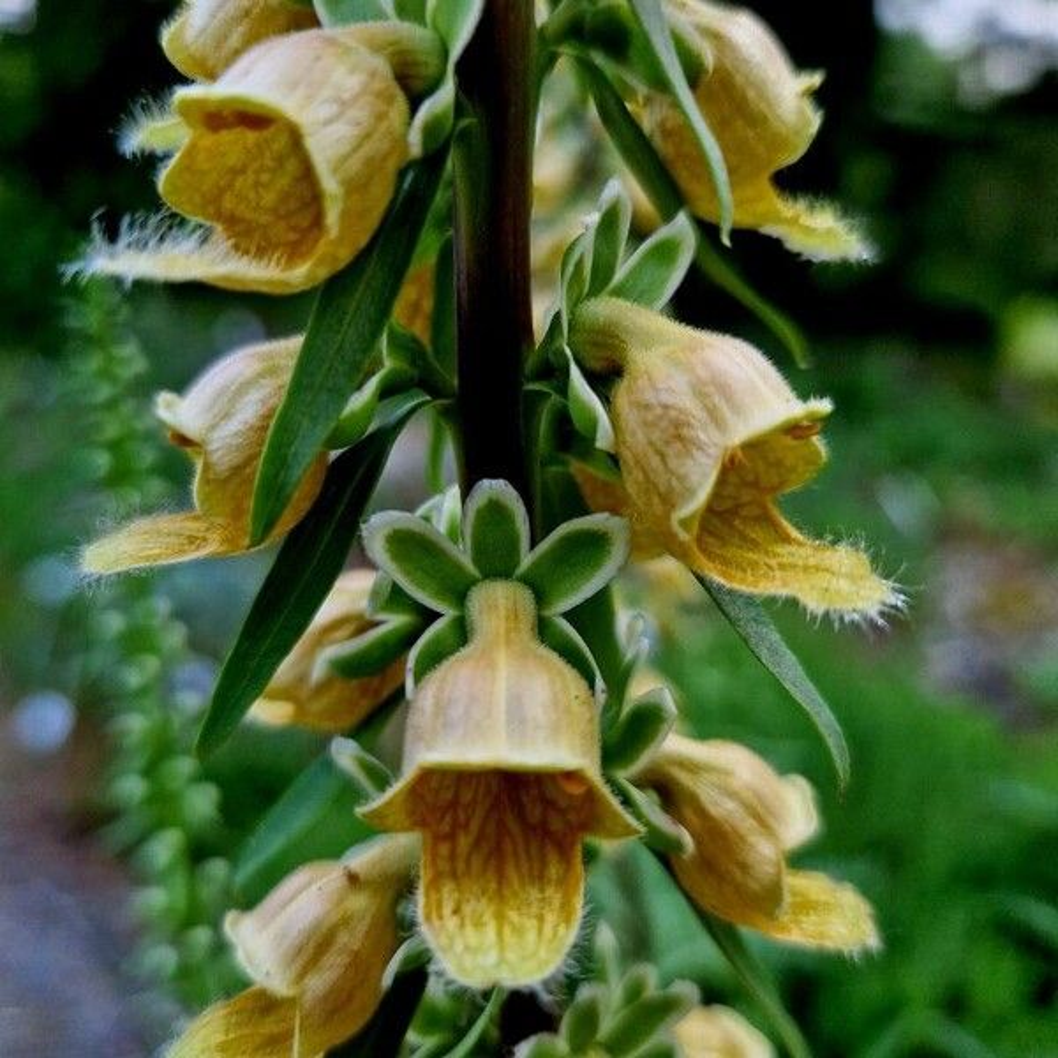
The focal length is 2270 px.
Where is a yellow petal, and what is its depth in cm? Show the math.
Pixel: (501, 871)
Edge pixels: (499, 983), (503, 773)
Size in pixels = √((503 - 499)² + (983 - 773)²) = 210 px
Real size ≈ 1.5 cm
Depth = focal length × real size / size in pixels = 2270 × 1.5 / 210 = 16.2 cm
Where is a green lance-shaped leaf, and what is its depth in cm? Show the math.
Pixel: (339, 346)
Edge pixels: (251, 540), (438, 156)
Size in pixels = √((438 - 251)² + (540 - 156)²) = 427 px
Real size ≈ 2.9 cm
Depth = focal length × real size / size in pixels = 2270 × 2.9 / 427 = 15.4 cm
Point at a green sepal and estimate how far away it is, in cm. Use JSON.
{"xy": [420, 559], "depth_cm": 17.2}
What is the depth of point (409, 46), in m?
0.160
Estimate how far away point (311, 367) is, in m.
0.153
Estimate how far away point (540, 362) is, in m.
0.171
